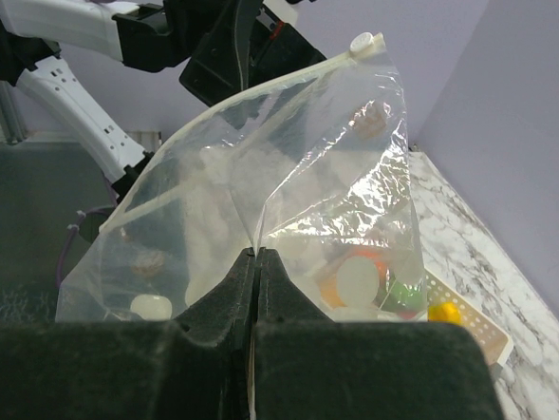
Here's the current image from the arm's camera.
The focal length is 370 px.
What's the range from the camera to the spot at (167, 32)? Use cm. Number only. 40.2
Which has the larger distance to the camera, the spot at (232, 78) or the spot at (479, 284)? spot at (479, 284)
For this photo, is the spot at (257, 290) or the spot at (514, 248) closer to the camera? spot at (257, 290)
Give the 3D distance separating the spot at (232, 78) and the spot at (167, 32). Use cm. Number only. 15.8
Estimate the distance from the camera to the spot at (527, 38). Use cm. Number only. 78.7
Find the depth of the spot at (472, 176). Use cm. Number only. 94.8
Find the distance between the spot at (257, 290) and the spot at (479, 284). Use cm. Number only. 80.1
Any idea how far the spot at (527, 38) is from the spot at (472, 176)? Use cm. Number only. 32.6
